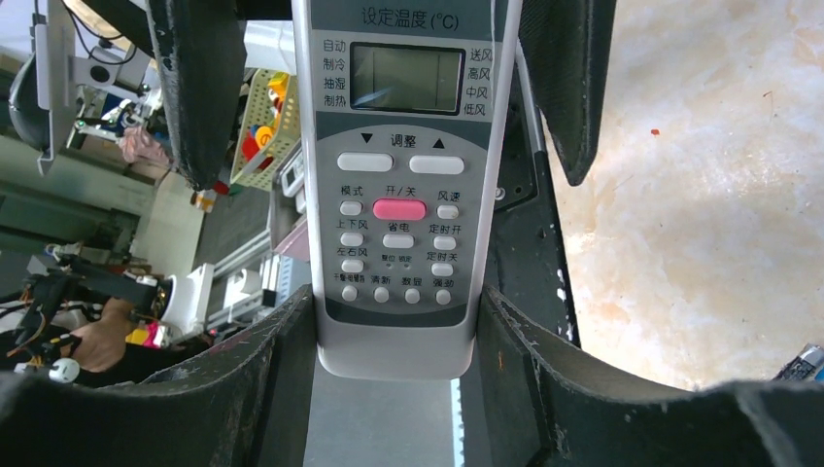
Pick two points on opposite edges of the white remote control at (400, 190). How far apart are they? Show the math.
True size ≈ 5.2 cm
Endpoints: (305, 190), (495, 190)
Size in pixels = 495 − 305 = 190 px
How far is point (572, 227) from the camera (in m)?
0.366
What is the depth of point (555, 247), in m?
0.371
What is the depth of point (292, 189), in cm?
70.8
